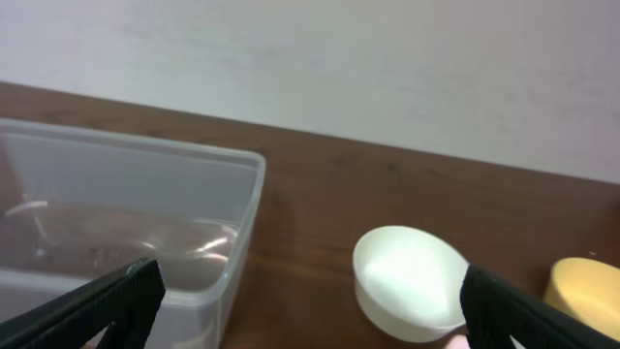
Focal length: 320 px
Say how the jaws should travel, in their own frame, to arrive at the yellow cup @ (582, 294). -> 0.312 m right; 0.201 m down; 0.196 m forward.
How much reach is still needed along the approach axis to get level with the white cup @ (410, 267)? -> 0.211 m.
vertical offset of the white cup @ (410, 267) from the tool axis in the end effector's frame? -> 0.175 m down.
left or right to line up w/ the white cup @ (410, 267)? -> Right.
